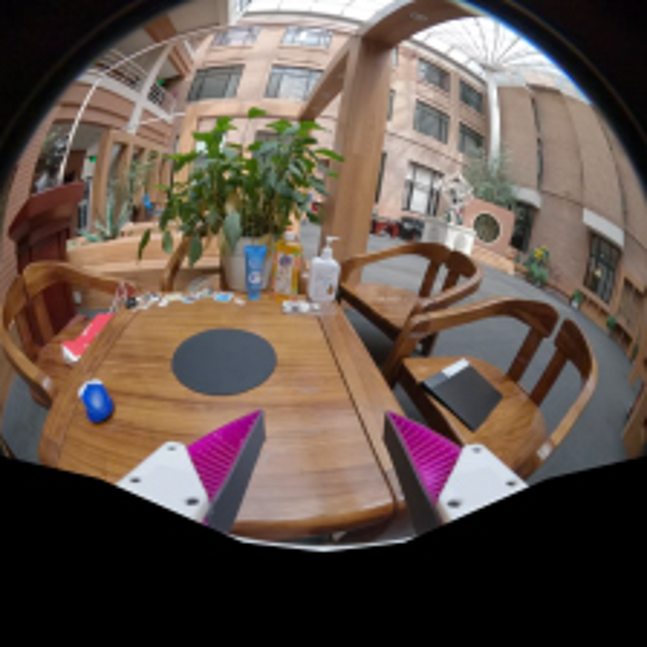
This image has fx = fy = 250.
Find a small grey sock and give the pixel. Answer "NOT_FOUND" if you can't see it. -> NOT_FOUND
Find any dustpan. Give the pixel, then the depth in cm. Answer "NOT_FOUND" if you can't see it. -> NOT_FOUND
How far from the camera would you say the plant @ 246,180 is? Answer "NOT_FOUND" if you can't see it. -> 98.9 centimeters
